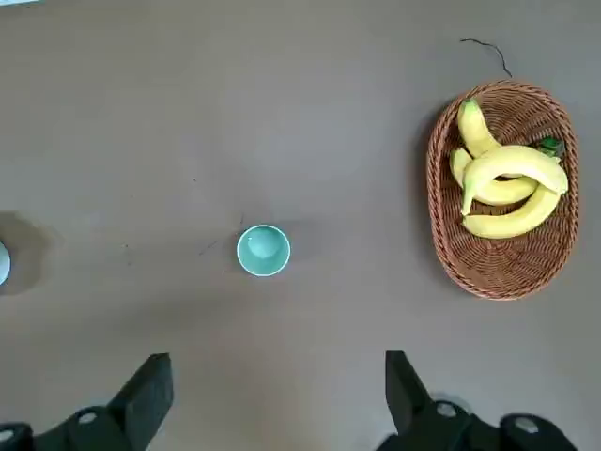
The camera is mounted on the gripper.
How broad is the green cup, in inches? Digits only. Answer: 3.4
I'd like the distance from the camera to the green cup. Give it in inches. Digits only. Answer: 23.9
